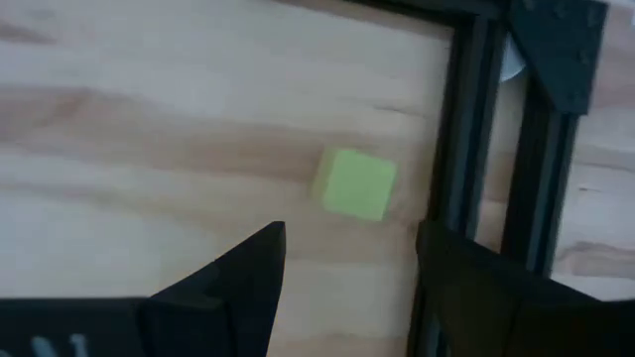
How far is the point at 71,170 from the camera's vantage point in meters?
0.149

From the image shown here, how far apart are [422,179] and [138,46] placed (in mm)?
161

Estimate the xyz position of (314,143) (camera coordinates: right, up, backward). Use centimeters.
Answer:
(-0.4, 2.0, -17.0)

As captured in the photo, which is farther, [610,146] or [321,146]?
[610,146]

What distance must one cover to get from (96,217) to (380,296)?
6.06 inches

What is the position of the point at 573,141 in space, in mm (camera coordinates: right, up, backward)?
(140, 22, -177)

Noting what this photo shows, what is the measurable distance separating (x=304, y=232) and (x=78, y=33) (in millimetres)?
142

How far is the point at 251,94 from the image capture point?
0.161m

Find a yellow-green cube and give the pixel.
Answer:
(354, 183)

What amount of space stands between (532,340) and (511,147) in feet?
0.530

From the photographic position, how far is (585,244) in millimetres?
201

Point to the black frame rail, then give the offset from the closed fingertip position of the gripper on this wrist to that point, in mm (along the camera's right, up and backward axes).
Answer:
(464, 149), offset (64, 35, -58)

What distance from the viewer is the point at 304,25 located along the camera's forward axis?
0.535 ft

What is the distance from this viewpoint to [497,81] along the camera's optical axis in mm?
166

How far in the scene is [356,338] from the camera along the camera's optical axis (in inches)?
7.26

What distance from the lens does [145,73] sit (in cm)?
15.1

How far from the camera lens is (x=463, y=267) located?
0.075 m

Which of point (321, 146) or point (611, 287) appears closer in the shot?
point (321, 146)

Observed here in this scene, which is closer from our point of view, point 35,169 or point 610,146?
point 35,169
